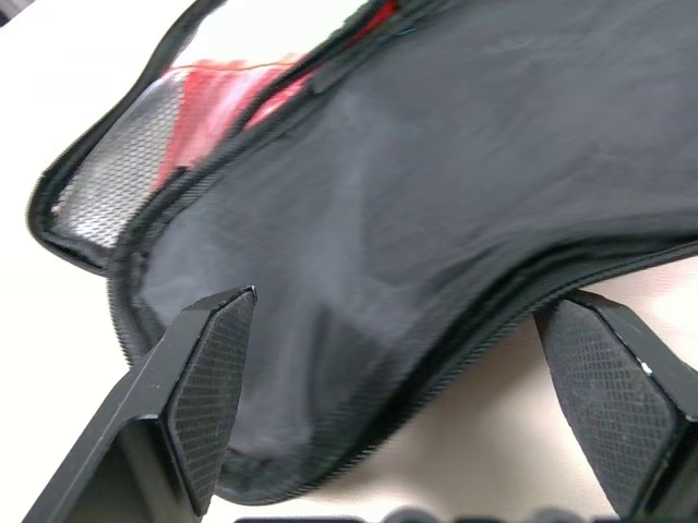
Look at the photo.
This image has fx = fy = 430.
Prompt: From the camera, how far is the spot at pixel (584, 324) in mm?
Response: 81 millimeters

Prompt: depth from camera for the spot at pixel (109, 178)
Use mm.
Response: 201 millimeters

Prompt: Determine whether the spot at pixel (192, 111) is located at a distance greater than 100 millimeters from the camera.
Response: yep

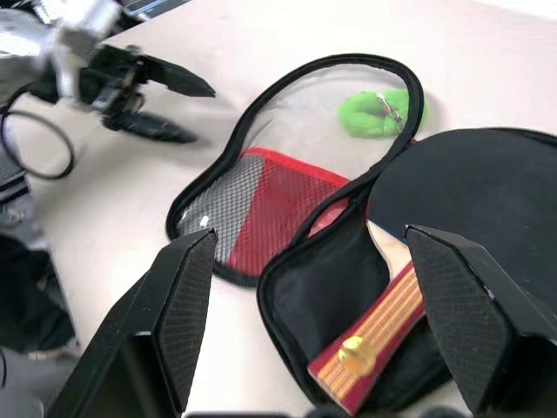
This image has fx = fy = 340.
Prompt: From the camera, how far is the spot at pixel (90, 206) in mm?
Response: 347 millimeters

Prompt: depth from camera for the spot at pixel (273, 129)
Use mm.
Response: 355 millimeters

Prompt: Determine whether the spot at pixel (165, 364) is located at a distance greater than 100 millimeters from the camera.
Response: nope

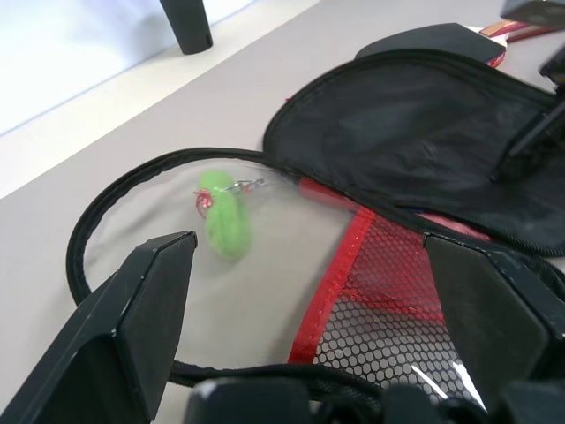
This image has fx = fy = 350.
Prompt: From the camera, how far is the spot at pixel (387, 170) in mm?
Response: 250 millimeters

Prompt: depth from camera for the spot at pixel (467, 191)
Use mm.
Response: 230 millimeters

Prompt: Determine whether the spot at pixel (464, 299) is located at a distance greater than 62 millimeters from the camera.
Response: yep

